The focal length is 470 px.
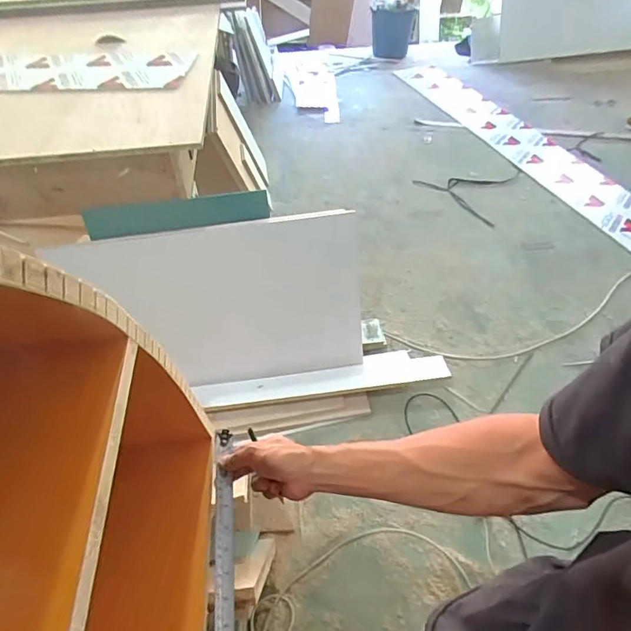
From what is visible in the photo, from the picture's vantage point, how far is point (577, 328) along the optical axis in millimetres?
1777

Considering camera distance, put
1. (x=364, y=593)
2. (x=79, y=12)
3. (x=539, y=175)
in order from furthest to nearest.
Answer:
(x=539, y=175) > (x=79, y=12) > (x=364, y=593)

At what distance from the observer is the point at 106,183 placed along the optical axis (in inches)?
51.86

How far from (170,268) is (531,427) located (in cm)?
143.1

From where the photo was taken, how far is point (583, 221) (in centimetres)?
219.0

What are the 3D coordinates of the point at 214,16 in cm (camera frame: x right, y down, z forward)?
(-49.3, -146.1, 227.3)

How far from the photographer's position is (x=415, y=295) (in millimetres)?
1975

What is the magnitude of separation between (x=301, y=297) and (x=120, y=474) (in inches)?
56.38

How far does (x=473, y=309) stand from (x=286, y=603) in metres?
1.252

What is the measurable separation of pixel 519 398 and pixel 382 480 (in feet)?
4.061

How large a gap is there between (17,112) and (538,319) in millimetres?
1947

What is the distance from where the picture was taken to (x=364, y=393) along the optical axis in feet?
5.143

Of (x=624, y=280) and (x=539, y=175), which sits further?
(x=539, y=175)

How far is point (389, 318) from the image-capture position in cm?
188.9

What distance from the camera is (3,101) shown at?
147.9 cm

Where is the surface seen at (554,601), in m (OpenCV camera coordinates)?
(0.173, 0.207, 0.337)

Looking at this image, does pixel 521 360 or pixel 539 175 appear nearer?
pixel 521 360

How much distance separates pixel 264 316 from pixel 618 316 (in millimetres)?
1382

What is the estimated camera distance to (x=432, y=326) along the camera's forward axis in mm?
1853

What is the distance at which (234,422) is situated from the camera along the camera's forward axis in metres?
1.536

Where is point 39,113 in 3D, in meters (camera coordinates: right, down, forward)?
(-0.855, -0.627, 1.443)

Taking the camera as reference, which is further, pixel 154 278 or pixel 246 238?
pixel 246 238

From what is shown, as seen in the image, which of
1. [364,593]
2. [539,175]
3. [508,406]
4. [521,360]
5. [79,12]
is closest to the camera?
[364,593]
